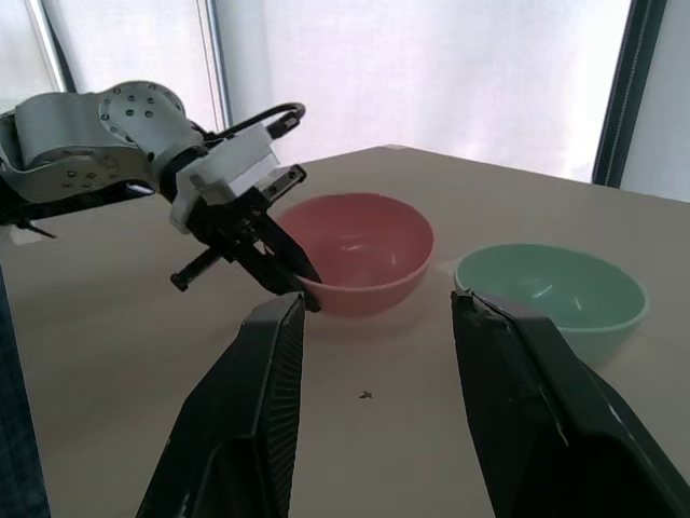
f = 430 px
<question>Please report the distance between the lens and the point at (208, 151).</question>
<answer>26.9 cm</answer>
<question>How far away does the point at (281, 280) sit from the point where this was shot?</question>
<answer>31.2 cm</answer>
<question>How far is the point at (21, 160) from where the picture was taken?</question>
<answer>28.0 cm</answer>
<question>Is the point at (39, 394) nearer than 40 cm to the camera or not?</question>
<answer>Yes</answer>
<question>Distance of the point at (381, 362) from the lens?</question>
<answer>30.2 cm</answer>
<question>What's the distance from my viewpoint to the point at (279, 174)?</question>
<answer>30.2 cm</answer>
